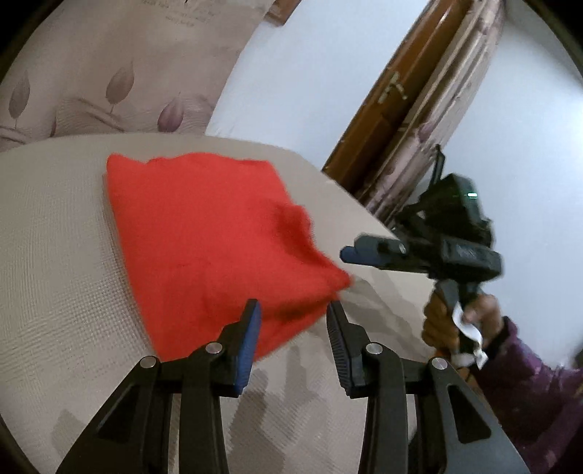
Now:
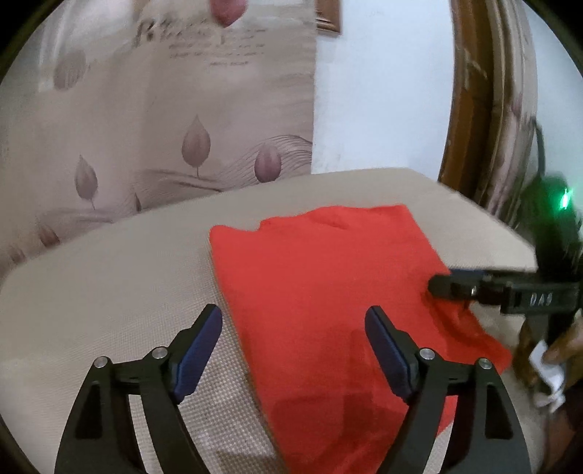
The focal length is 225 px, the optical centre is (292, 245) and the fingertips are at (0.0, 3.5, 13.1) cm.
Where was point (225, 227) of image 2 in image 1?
[121, 156]
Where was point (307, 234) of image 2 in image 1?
[185, 170]
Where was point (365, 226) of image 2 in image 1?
[234, 173]
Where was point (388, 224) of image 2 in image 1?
[254, 174]
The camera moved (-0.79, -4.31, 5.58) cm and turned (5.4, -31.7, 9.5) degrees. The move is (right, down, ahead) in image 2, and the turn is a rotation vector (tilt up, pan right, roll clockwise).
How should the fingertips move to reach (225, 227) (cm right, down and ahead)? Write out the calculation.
In image 1: (121, 156)
Lens distortion: too large to triangulate
Depth ≈ 25.1 cm
Right of the camera ≈ -7.7 cm
Down from the camera ≈ -2.1 cm
Offset = (right, down, depth) - fingertips = (-7.7, -2.1, 25.1) - (0.0, 3.5, 13.1) = (-7.7, -5.6, 12.0) cm
Between the fingers? no
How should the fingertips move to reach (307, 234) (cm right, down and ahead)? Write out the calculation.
In image 1: (185, 170)
Lens distortion: too large to triangulate
Depth ≈ 23.3 cm
Right of the camera = (x - centre x) * depth / focal length = (307 - 292) * 23.3 / 225 = 1.6 cm
Down from the camera = (y - centre y) * depth / focal length = (234 - 245) * 23.3 / 225 = -1.1 cm
Offset = (right, down, depth) - fingertips = (1.6, -1.1, 23.3) - (0.0, 3.5, 13.1) = (1.6, -4.6, 10.2) cm
Between the fingers? no
